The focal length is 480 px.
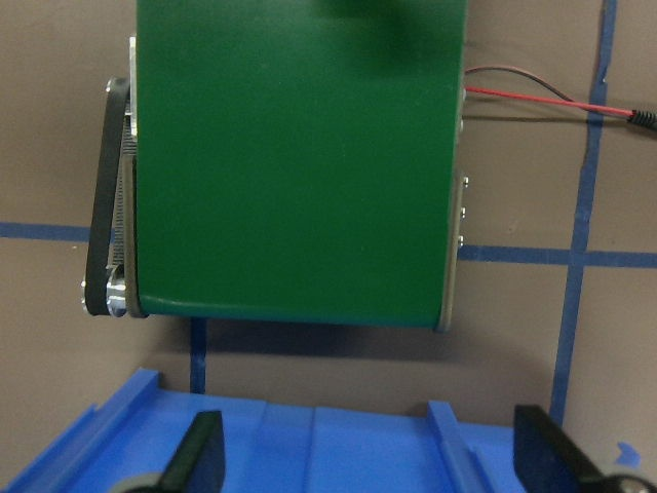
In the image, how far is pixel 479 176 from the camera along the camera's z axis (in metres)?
0.295

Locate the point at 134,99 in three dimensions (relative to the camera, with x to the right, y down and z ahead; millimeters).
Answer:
(-92, -69, 223)

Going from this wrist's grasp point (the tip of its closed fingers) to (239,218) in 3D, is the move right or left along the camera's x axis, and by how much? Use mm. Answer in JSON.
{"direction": "left", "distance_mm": 56}

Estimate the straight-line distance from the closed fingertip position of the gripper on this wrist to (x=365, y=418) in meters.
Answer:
0.157

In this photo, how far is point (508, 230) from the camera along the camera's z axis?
0.299 metres

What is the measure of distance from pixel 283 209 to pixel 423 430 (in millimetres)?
171

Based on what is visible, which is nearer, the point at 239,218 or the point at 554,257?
the point at 239,218

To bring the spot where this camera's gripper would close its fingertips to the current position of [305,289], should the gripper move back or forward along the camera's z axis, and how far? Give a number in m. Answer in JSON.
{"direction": "forward", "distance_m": 0.075}

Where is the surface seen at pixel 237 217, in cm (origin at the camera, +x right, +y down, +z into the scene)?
(-4.5, -1.4, 23.0)

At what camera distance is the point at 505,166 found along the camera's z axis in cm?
29.4

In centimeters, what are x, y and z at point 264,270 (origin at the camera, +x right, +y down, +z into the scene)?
(-3.2, 1.2, 23.4)

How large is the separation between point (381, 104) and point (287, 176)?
5.5 cm

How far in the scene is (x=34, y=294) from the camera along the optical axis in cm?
31.1

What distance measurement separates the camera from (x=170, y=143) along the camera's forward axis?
22.5 centimetres

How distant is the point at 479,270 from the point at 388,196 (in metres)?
0.109

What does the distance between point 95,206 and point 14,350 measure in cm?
15.1

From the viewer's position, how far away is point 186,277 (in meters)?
0.234

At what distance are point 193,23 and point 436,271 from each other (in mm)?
161

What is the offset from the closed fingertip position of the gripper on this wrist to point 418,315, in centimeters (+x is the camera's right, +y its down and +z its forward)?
(3.1, -2.4, 7.5)

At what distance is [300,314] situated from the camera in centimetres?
23.7

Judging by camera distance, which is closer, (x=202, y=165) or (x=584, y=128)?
(x=202, y=165)

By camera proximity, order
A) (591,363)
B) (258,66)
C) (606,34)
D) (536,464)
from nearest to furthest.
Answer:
(536,464) → (258,66) → (606,34) → (591,363)

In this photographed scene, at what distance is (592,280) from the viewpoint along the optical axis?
303mm

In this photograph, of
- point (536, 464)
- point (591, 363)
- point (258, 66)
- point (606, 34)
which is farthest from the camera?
point (591, 363)

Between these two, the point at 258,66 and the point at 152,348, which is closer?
the point at 258,66

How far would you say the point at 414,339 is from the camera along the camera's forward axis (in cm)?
31.1

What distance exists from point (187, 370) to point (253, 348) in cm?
4.6
